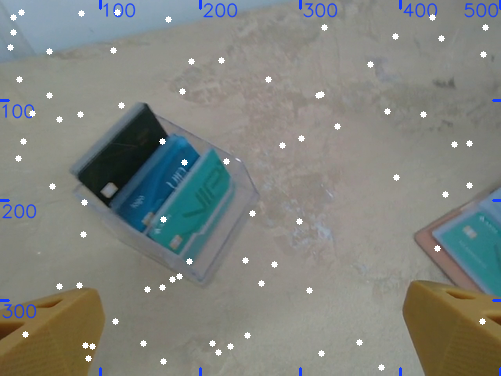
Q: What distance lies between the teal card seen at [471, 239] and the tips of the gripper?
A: 10.7 in.
